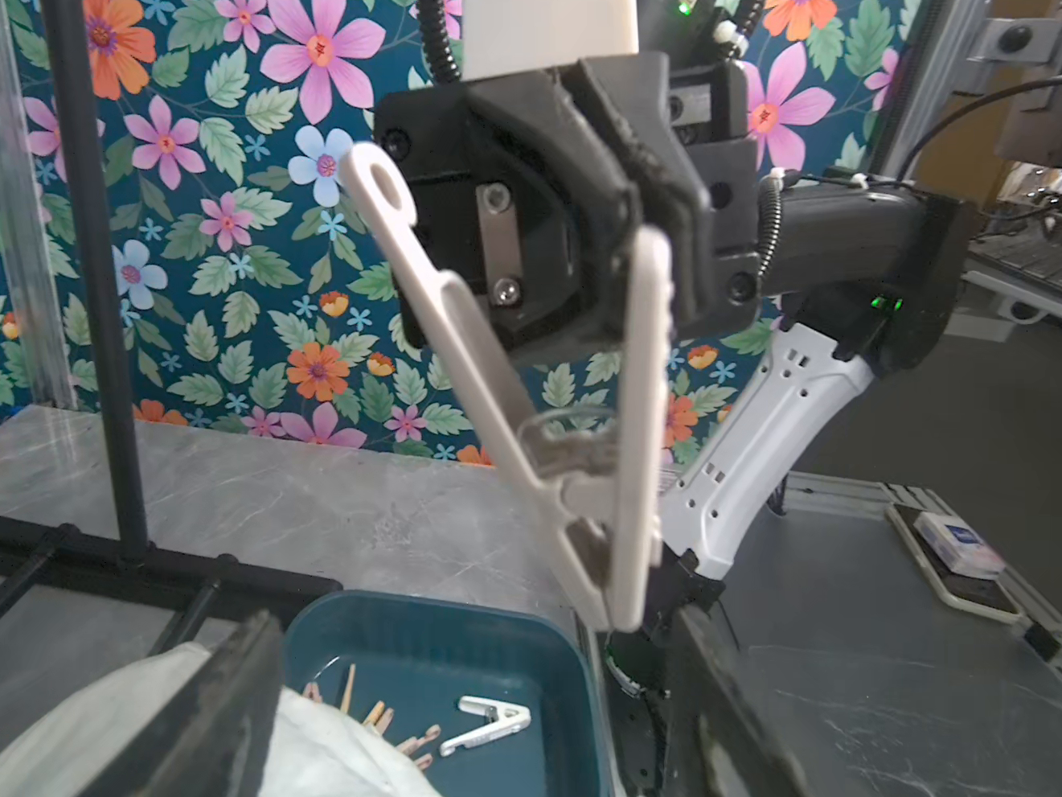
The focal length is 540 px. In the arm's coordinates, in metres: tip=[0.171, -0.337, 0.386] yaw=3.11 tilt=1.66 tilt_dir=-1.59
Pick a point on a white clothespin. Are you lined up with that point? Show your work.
White clothespin: pixel (507, 716)
Spot straight below the gripper: (484, 638)
Offset right in the picture: about 0.062 m
Offset up in the picture: about 0.244 m (as if seen from straight overhead; perspective puts the point's pixel below the landing spot)
Picture right, in the arm's axes = (cos(yaw), sin(yaw)) = (cos(3.11), sin(3.11)) = (-1.000, 0.032)
Picture up, in the arm's axes = (-sin(yaw), cos(yaw)) = (-0.032, -1.000)
Move = offset right * picture right + offset up * picture up = 0.062 * (-1.000, 0.032) + 0.244 * (-0.032, -1.000) = (-0.070, -0.242) m
Target = tip + move = (0.171, -0.337) + (-0.070, -0.242) = (0.101, -0.579) m
Distance to move = sqrt((-0.070)^2 + (-0.242)^2) = 0.252 m
Lined up (within 0.02 m)? 0.252 >= 0.02, so no
